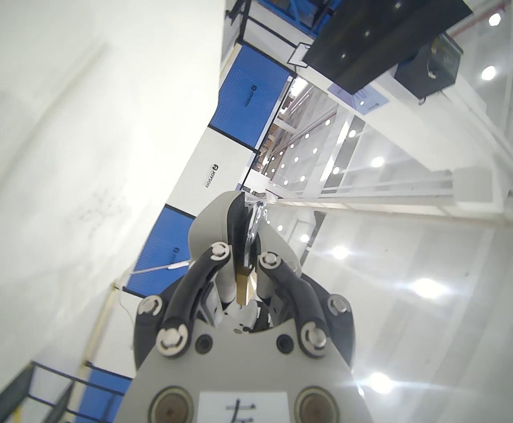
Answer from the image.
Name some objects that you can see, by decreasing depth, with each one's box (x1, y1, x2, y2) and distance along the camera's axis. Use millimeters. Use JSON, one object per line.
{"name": "blue partition panel", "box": [210, 45, 290, 147], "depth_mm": 2982}
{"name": "blue partition panel", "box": [127, 207, 193, 296], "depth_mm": 2926}
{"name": "black box", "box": [394, 34, 463, 99], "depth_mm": 2174}
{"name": "black flat panel", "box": [303, 0, 472, 94], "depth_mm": 1669}

